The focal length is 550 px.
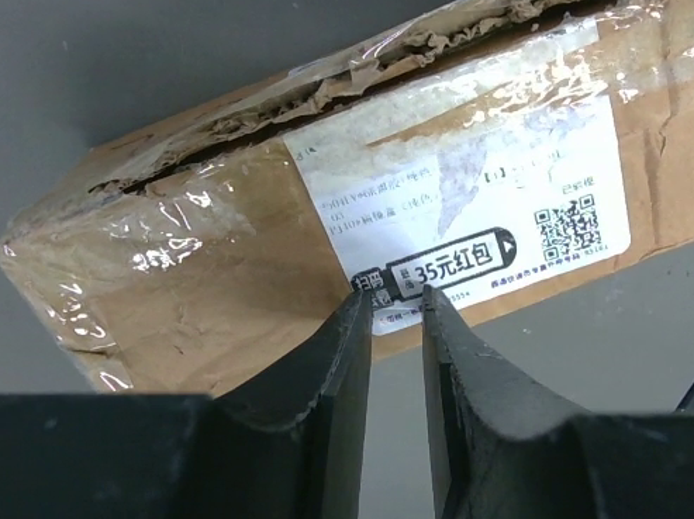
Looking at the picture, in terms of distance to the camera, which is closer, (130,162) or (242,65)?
(130,162)

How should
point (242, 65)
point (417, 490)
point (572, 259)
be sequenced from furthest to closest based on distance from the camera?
1. point (417, 490)
2. point (242, 65)
3. point (572, 259)

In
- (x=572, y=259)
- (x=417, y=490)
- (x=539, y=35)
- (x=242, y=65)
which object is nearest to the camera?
(x=539, y=35)

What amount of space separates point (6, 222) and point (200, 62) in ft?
0.308

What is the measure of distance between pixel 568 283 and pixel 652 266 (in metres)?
0.111

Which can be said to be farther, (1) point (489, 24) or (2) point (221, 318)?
(2) point (221, 318)

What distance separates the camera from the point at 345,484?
88 mm

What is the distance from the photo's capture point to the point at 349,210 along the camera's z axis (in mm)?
135

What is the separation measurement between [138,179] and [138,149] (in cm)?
2.1

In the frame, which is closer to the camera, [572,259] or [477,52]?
[477,52]

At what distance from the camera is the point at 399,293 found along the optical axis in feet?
0.483

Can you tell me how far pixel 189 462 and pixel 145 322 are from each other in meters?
0.118

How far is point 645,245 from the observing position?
0.471ft

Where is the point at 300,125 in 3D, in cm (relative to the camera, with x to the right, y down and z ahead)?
(-1.0, -3.0, 12.4)

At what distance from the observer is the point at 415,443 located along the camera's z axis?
0.273 meters

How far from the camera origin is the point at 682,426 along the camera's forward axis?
1.24 inches

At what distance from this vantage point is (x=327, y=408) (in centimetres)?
7.4

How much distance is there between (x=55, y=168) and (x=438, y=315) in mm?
152

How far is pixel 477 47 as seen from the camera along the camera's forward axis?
12.1 centimetres

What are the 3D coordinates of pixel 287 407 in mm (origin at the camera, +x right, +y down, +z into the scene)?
(-8, 20, 75)

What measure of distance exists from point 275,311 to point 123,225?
1.68 inches

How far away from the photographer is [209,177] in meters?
0.128

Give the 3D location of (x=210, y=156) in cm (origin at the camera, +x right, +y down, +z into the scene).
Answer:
(-3.1, -2.4, 12.7)
